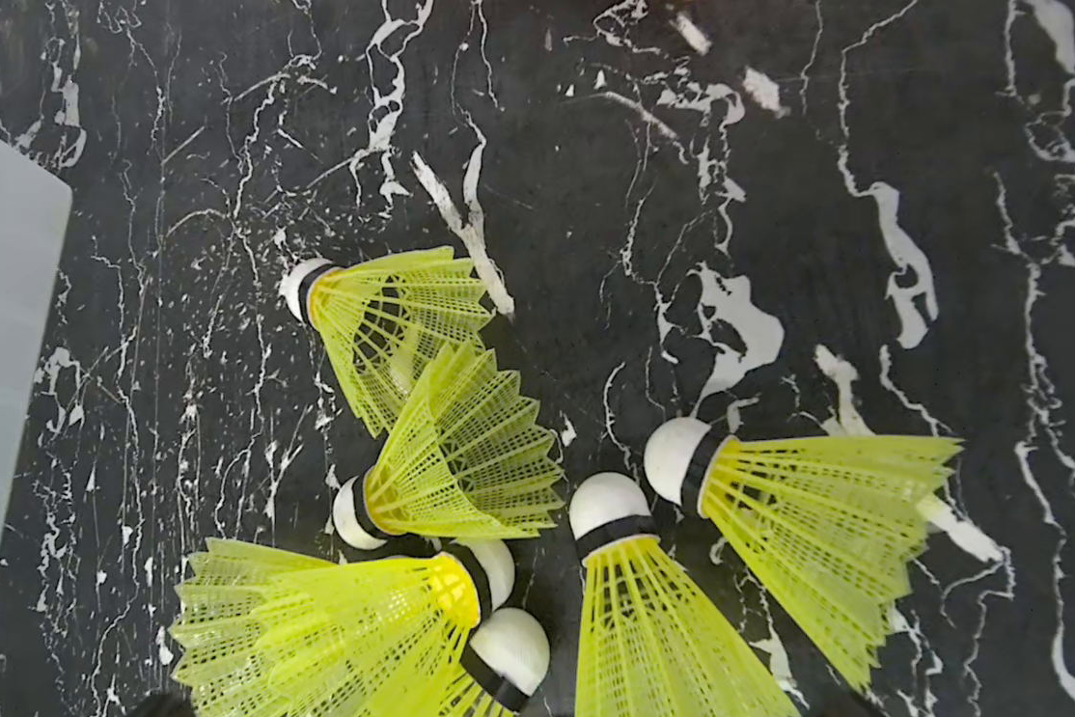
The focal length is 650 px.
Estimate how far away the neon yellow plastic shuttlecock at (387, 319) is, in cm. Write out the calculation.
Actual size ≈ 6.0 cm
Edges: (328, 356), (472, 268)
Size in pixels = sqrt((472 - 328)^2 + (356 - 268)^2) = 169 px
Depth = focal length * actual size / size in pixels = 650 * 6.0 / 169 = 23.1 cm
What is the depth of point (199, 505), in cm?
28.2
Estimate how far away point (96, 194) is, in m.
0.335
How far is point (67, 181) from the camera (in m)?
0.343
